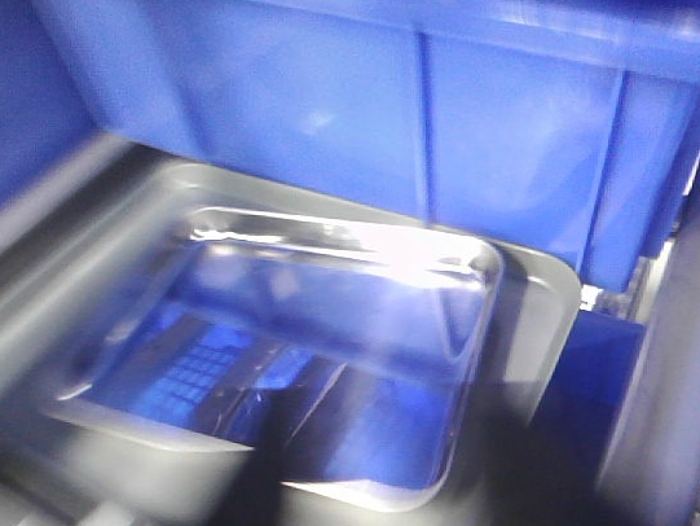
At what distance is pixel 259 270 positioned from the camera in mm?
430

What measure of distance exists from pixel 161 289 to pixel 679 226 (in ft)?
1.09

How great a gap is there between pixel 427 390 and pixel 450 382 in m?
0.01

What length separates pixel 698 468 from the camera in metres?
0.28

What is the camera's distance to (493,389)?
0.34 meters

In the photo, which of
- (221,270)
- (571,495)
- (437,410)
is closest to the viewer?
(571,495)

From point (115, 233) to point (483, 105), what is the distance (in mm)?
277

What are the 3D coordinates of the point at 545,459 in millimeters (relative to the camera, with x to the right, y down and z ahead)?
(32, 32, 106)

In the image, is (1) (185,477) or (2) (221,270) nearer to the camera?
(1) (185,477)

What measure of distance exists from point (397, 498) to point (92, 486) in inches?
6.03

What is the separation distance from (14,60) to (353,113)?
0.834 ft

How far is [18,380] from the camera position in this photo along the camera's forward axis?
0.38 meters

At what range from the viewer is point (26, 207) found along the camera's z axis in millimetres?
472

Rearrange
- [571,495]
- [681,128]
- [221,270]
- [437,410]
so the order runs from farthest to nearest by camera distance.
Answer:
[221,270] → [437,410] → [681,128] → [571,495]

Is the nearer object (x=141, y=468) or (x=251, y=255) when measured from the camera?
(x=141, y=468)

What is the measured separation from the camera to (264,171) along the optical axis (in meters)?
0.42

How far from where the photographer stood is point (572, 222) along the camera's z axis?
33.1 cm

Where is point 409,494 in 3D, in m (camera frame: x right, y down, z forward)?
(0.027, 0.106, 0.295)

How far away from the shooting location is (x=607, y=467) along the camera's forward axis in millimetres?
278

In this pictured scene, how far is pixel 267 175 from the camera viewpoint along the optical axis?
0.42 metres

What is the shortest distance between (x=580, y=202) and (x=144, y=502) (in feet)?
0.85

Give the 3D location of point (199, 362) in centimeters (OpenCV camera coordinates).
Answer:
(-8.9, 5.9, 38.5)

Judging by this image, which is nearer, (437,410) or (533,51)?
(533,51)
